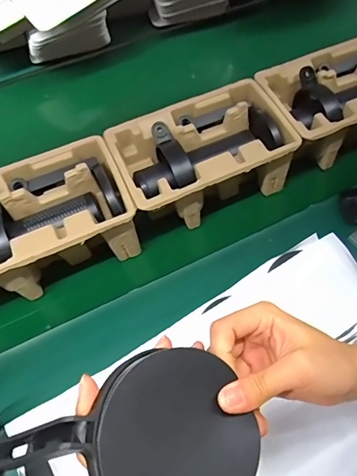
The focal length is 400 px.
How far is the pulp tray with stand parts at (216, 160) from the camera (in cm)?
55.9
